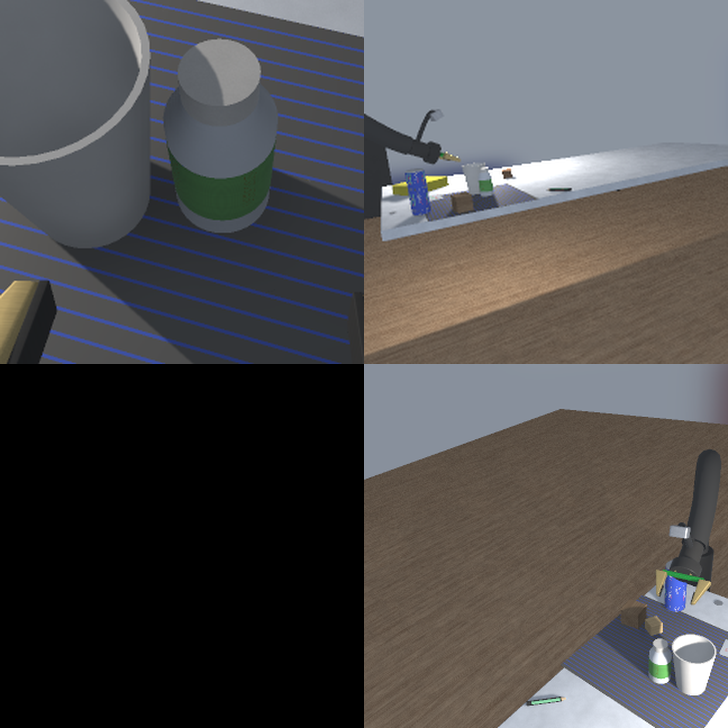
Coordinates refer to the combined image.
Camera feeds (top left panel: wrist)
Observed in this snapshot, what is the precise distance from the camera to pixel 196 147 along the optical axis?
23.3 cm

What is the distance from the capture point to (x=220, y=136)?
22.7cm

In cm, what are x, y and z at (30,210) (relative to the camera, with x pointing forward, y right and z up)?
(24.6, -6.0, -1.2)

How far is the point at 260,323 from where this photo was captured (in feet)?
0.886

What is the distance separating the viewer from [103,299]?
28.1 cm

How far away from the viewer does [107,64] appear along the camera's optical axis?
263mm

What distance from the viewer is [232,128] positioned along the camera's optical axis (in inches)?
8.90

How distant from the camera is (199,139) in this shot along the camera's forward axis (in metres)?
0.230

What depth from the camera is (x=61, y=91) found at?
28.4 centimetres
